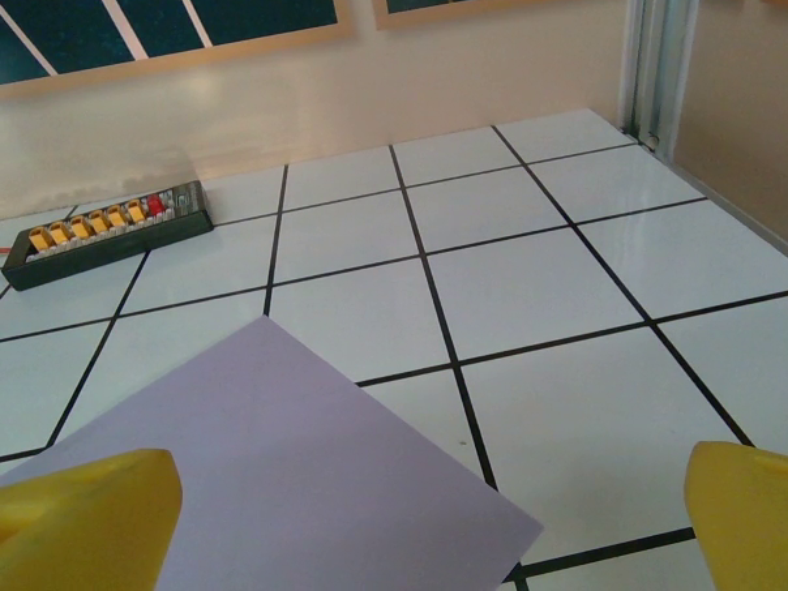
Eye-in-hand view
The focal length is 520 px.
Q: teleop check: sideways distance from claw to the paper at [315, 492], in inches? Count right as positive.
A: -1.7
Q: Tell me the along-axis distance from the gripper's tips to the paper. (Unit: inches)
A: 3.2
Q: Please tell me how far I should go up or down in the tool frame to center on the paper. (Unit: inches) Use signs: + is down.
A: 3.8
